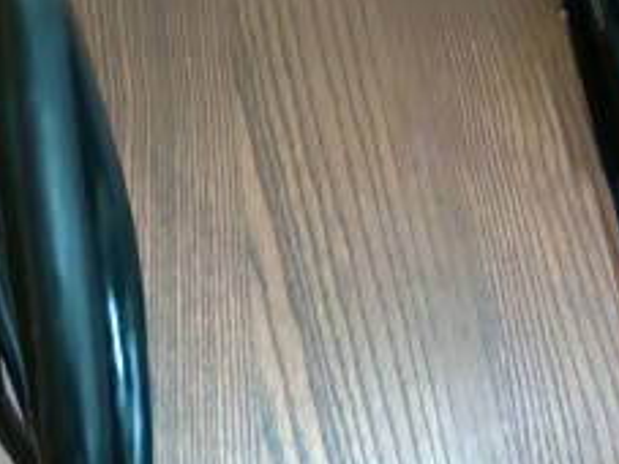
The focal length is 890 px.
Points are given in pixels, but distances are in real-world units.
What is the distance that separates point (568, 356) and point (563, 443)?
0.042 m

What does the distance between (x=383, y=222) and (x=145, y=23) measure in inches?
5.45

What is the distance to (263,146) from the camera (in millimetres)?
398

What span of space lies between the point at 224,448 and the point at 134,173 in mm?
117

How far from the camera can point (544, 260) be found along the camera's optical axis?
0.447 meters

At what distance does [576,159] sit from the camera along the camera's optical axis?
1.597ft

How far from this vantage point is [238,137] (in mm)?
394

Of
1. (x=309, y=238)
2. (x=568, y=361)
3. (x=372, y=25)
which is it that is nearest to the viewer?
(x=309, y=238)

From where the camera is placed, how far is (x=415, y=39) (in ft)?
1.542

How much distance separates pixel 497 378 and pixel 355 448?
0.081 m

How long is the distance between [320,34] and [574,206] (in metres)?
0.152

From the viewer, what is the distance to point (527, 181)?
1.522 feet

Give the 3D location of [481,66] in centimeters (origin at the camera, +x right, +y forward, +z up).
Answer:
(8.4, 48.4, 8.3)

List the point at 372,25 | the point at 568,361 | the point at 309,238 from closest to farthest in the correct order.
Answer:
1. the point at 309,238
2. the point at 568,361
3. the point at 372,25

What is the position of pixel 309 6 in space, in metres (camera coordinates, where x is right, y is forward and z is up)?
(-0.002, 0.446, 0.109)

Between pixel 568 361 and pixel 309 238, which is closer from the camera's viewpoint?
pixel 309 238

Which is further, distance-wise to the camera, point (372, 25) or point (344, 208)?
point (372, 25)

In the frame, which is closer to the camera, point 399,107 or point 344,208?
point 344,208

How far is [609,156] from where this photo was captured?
49.7 centimetres

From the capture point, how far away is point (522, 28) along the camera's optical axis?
1.676 feet

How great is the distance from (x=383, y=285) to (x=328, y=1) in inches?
5.87

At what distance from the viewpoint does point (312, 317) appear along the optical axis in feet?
1.225

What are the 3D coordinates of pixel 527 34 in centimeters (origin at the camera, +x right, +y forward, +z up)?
(11.2, 51.1, 10.4)
